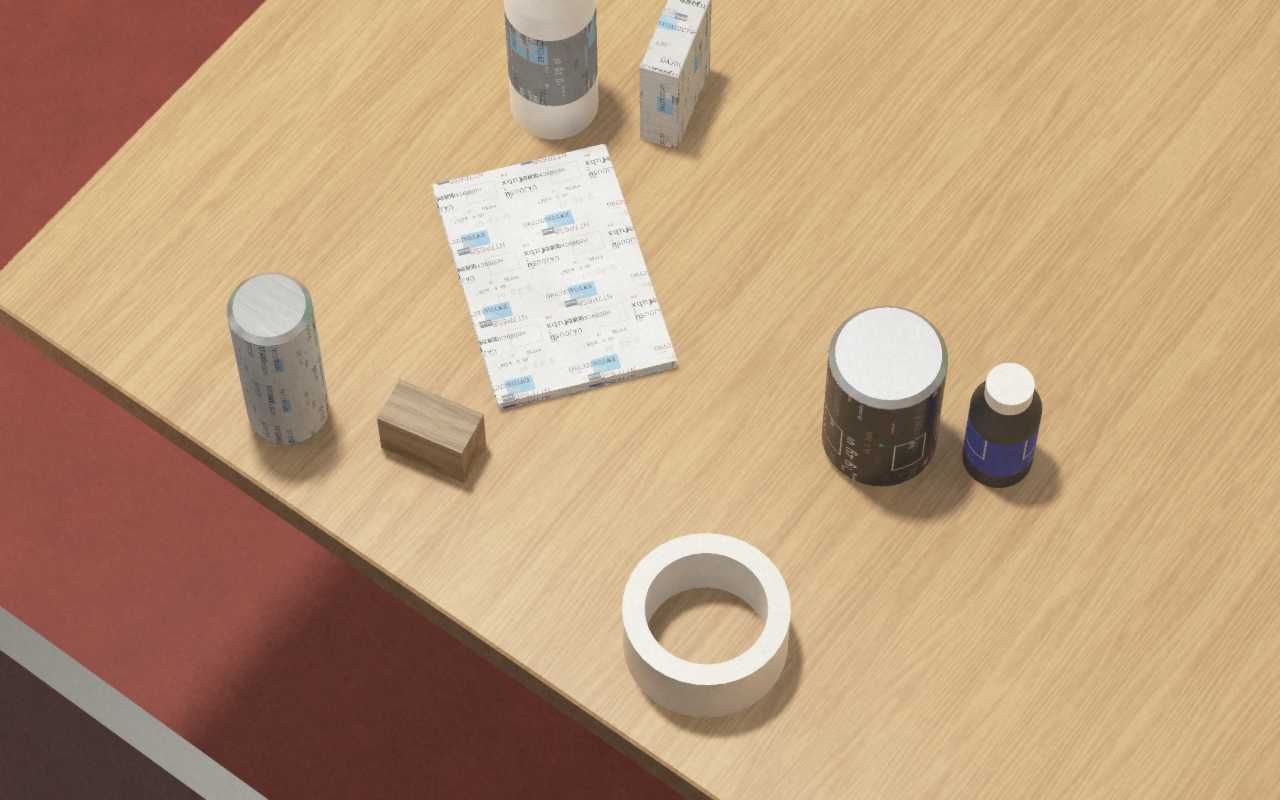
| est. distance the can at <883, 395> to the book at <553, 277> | 0.3 meters. |
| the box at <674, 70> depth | 2.3 meters. |
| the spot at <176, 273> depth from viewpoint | 2.3 meters. |
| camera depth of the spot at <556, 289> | 2.3 meters. |
